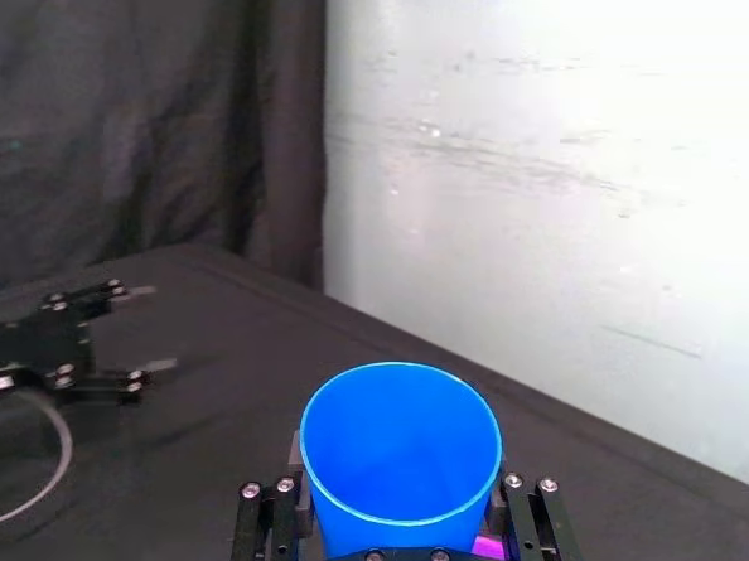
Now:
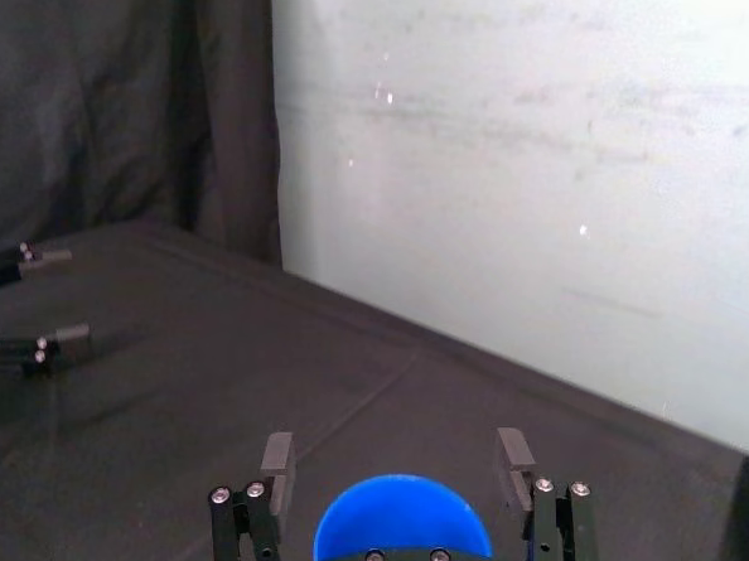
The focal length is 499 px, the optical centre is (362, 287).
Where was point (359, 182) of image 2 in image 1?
[403, 211]
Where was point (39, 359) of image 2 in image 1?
[133, 389]
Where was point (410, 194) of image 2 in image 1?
[452, 226]
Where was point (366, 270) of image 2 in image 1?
[405, 296]
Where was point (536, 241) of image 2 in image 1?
[577, 277]
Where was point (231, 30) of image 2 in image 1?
[287, 67]
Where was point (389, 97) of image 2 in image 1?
[434, 132]
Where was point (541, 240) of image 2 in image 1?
[582, 276]
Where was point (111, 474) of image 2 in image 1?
[182, 492]
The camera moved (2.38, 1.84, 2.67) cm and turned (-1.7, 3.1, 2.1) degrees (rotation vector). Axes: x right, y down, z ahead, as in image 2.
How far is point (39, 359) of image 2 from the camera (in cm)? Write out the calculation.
Match in image 1: (133, 389)
Lens distortion: small
With the camera's turn undone = (133, 389) rotated by (1.7, -3.1, -2.1) degrees = (105, 385)
Disparity in x = 105 − 39 = 66 px
Pixels from centre = 105 − 362 = -257 px
Depth = (focal length × move right − pixels from centre × move ahead) / disparity = (499 × 2.38 − (-257) × 2.67) / 66 = (1187.62 − (-686.19)) / 66 = 1873.81 / 66 = 28.4 cm
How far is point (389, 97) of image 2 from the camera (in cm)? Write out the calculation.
Match in image 1: (434, 132)
Lens distortion: small
With the camera's turn undone = (434, 132) rotated by (1.7, -3.1, -2.1) degrees = (401, 115)
Disparity in y = 115 − 97 = 18 px
Pixels from centre = 115 − 287 = -172 px
Depth = (focal length × move down − pixels from centre × move ahead) / disparity = (499 × 1.84 − (-172) × 2.67) / 18 = (918.16 − (-459.24)) / 18 = 1377.4 / 18 = 76.5 cm
